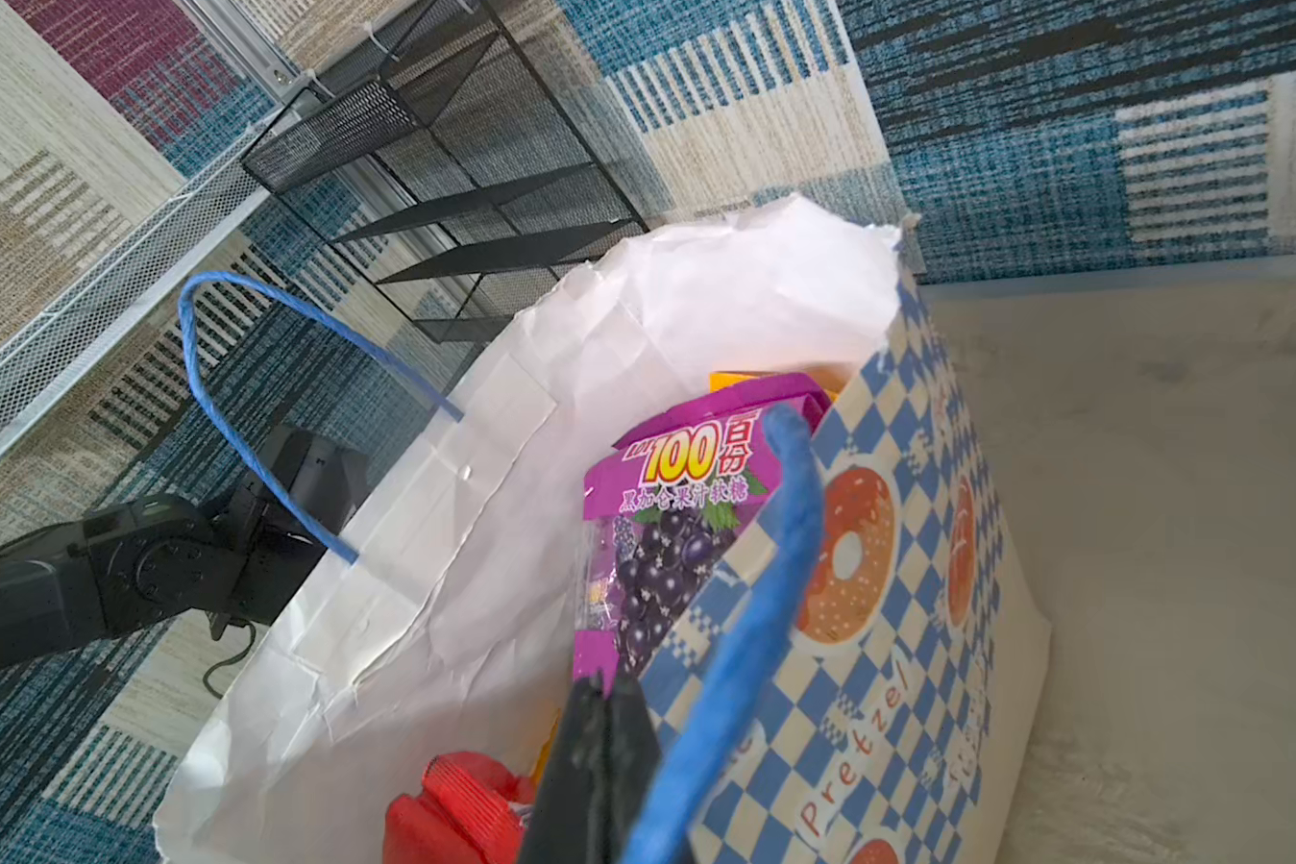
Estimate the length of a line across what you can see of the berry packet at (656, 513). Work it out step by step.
Actual size ~ 14.4 cm
Endpoints: (575, 625), (757, 378)
Apparent size = sqrt((757 - 575)**2 + (625 - 378)**2) = 307 px
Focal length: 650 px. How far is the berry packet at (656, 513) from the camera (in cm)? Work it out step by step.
Distance = focal length * actual size / apparent size = 650 * 14.4 / 307 = 30.5 cm
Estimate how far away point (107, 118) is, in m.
0.691
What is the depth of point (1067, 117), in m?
0.434
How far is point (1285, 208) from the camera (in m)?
0.409
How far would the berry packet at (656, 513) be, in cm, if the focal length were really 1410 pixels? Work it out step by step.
Distance = focal length * actual size / apparent size = 1410 * 14.4 / 307 = 66.1 cm
